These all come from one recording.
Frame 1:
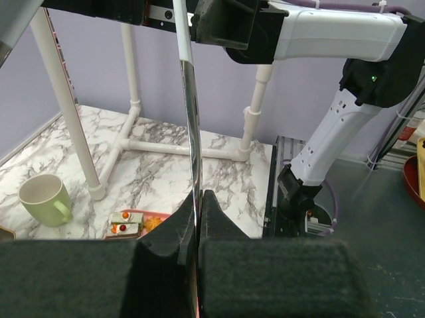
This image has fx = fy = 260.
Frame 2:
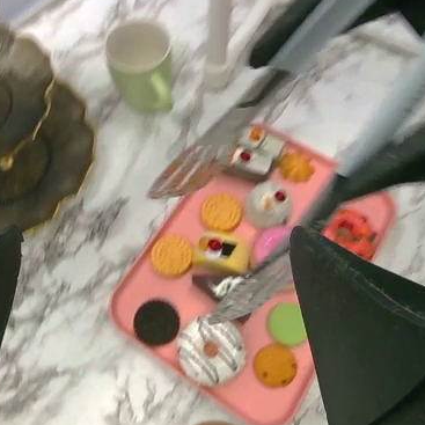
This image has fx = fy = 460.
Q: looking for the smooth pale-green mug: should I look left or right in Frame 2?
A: left
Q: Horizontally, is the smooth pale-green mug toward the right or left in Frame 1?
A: left
